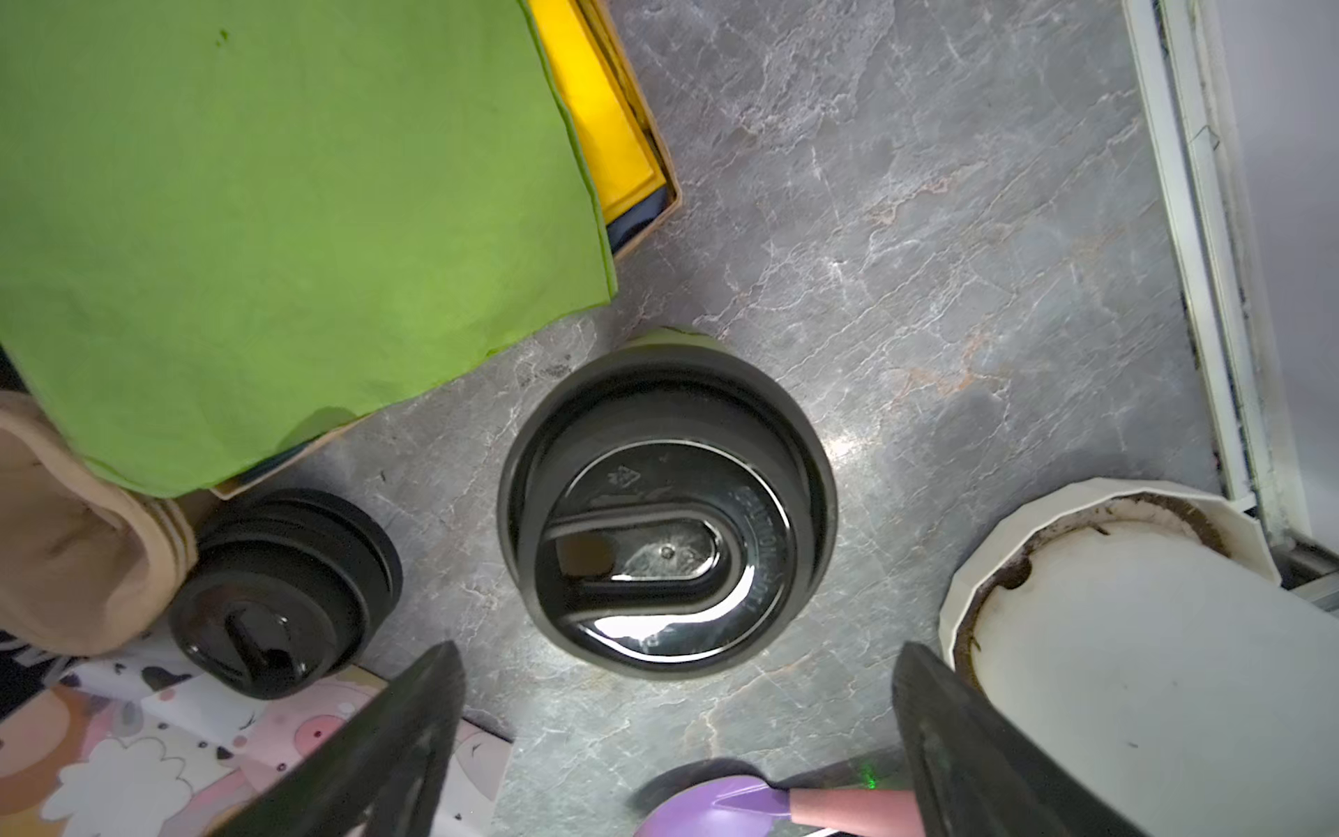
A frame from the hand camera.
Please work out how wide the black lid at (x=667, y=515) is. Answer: Looks like 75 mm.
